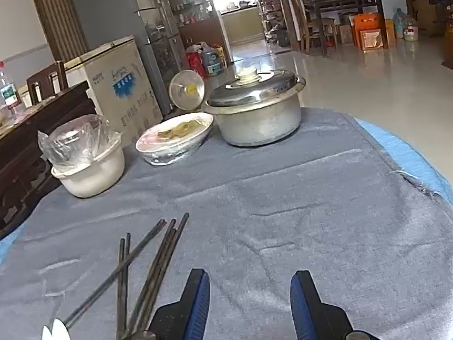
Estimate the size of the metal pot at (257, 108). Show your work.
Real span ~ 19.1 cm
Edge pixels: (205, 103), (300, 111)
Apparent span = sqrt((300 - 205)**2 + (111 - 103)**2) = 95 px
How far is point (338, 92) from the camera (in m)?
2.540
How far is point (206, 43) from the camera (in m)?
4.236
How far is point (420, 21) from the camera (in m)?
3.748
